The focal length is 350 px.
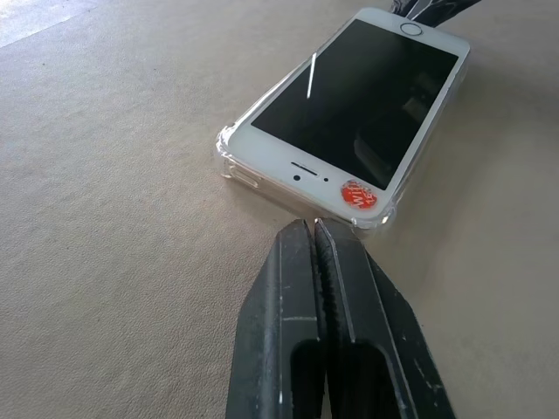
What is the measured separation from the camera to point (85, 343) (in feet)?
0.26

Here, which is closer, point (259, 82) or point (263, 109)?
point (263, 109)

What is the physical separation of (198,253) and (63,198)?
45 mm

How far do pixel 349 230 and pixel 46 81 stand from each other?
132 mm

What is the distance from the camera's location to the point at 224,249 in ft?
0.32

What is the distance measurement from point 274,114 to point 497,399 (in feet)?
0.34

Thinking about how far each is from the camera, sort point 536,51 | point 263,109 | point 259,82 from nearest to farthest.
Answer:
point 263,109, point 259,82, point 536,51

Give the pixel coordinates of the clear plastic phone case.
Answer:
[228, 150]

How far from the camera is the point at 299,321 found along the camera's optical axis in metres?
0.06

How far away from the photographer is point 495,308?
97mm

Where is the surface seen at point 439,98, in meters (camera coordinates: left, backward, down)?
(-0.063, -0.134, -0.044)

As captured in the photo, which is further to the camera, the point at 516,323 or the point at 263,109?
the point at 263,109

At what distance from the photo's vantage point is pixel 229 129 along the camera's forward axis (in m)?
0.12

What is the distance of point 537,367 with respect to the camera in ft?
0.29

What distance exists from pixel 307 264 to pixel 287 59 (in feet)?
0.39

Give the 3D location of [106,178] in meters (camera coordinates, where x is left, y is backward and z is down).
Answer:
(0.055, -0.108, -0.010)

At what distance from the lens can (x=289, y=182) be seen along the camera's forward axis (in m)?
0.11

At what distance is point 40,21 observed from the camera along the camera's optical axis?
16.0 cm
